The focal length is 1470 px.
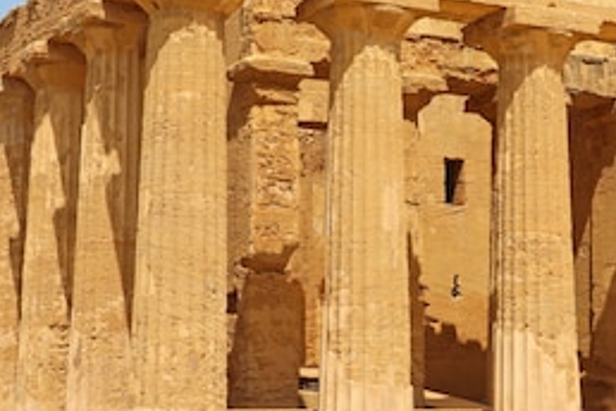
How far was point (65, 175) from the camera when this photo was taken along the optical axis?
845 inches

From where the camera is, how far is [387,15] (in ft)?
60.6

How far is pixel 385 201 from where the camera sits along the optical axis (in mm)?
18165

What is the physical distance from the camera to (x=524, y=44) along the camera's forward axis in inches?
764

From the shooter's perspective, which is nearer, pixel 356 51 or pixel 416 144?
pixel 356 51

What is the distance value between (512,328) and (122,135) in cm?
566

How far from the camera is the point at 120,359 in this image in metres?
18.8

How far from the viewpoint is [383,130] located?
60.1 ft

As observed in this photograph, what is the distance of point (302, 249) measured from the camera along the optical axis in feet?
82.0

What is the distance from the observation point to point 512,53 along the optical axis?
1950 centimetres

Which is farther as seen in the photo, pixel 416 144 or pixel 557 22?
pixel 416 144

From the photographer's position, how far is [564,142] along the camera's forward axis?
19566 mm

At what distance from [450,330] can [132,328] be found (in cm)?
1118

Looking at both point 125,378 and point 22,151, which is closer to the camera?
point 125,378

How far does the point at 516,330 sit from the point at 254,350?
5635 mm

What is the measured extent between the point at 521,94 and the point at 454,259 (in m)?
8.73

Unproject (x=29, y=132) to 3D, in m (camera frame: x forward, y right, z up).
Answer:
(23.19, -4.30, 1.13)

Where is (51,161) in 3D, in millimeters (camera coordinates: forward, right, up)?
(21393, -3667, 634)

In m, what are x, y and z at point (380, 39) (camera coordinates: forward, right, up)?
(18.58, 0.92, 2.10)

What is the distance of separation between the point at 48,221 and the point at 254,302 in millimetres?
3695

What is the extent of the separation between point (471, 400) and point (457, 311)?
177 centimetres
